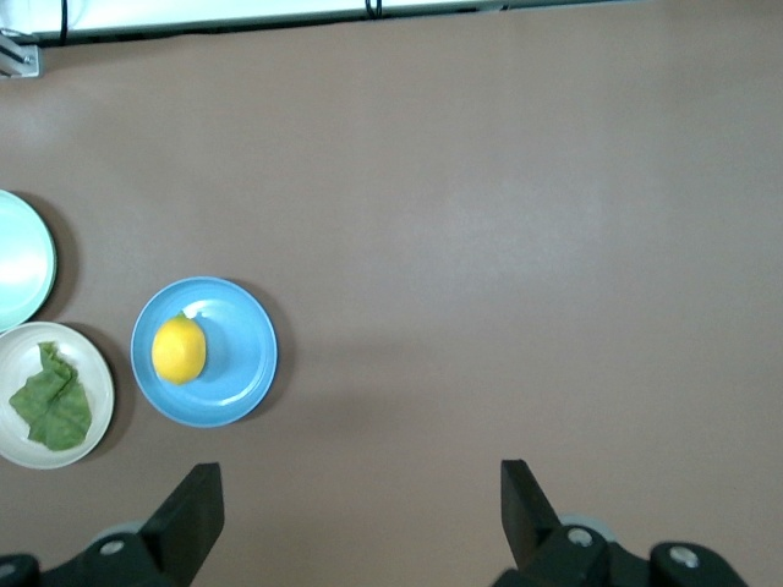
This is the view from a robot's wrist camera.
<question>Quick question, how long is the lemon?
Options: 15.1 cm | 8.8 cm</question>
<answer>8.8 cm</answer>
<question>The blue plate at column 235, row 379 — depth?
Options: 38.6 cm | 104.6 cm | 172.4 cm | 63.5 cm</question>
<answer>63.5 cm</answer>
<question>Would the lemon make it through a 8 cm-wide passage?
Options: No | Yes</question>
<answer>Yes</answer>
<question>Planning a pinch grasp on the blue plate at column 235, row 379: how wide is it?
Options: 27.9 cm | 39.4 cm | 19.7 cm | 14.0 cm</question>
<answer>19.7 cm</answer>
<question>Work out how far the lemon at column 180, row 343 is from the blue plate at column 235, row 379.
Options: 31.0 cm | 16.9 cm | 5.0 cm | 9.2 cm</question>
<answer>9.2 cm</answer>
